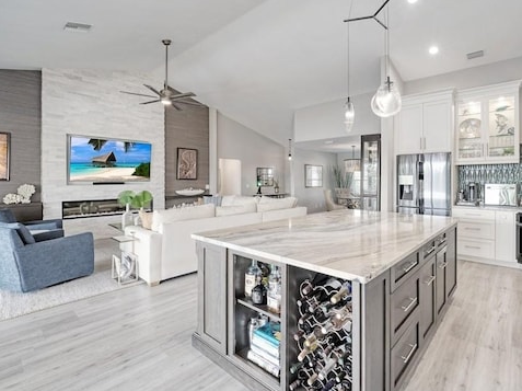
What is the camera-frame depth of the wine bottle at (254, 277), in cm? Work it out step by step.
Edge pixels: (254, 259), (252, 298)
True size across the line of sight ~ 25.3 cm
Size in pixels = sqrt((254 - 252)**2 + (298 - 259)**2) = 39 px
Focal length ~ 290 px
Depth = focal length * true size / size in pixels = 290 * 25.3 / 39 = 188.1 cm
